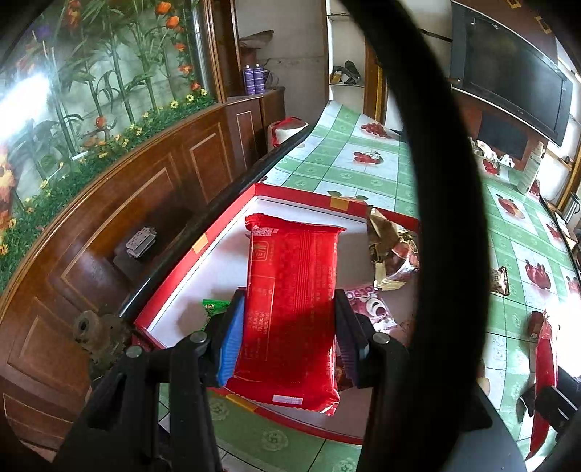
Query: Of the two, the spot at (281, 408) and the plain-backed red foil packet at (291, 309), which one is farther back?
Result: the spot at (281, 408)
Query: Looking at this photo, what's the depth of the spot at (170, 166)? [millimetres]
Result: 908 mm
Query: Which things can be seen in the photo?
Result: The photo shows several shiny packets, a red-edged tray, a green and white checked tablecloth, brown wooden panelling, artificial-looking plants and flowers, a dark wall-mounted screen and black gripper parts.
Query: depth of the spot at (327, 201)
[millimetres]
Result: 301 mm
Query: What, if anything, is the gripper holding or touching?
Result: The gripper is holding a shiny red packet between its two black fingers.
Query: Is the spot at (210, 357) farther from the camera than the spot at (402, 148)? Reply YES or NO.
Result: NO
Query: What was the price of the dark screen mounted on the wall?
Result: The photo cannot show its price.
